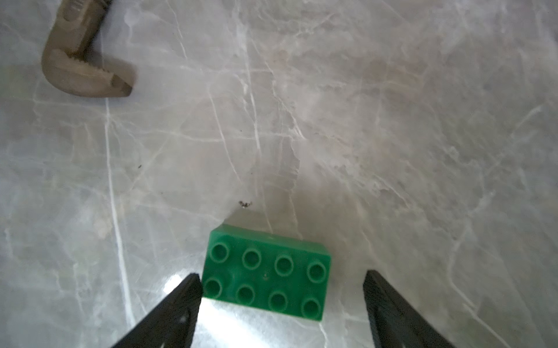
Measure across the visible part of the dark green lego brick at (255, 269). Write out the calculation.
Real size ~ 6.1 cm
Edges: (205, 259), (327, 284)
Size in the image = sqrt((327 - 205)**2 + (284 - 259)**2) = 125 px
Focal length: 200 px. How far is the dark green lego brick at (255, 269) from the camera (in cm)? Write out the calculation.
Depth = focal length * real size / size in the image = 200 * 6.1 / 125 = 9.8 cm
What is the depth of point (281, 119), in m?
0.124
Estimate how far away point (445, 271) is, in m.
0.118
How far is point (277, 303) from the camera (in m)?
0.097
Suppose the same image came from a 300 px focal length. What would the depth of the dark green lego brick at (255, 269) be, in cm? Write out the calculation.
Depth = focal length * real size / size in the image = 300 * 6.1 / 125 = 14.6 cm
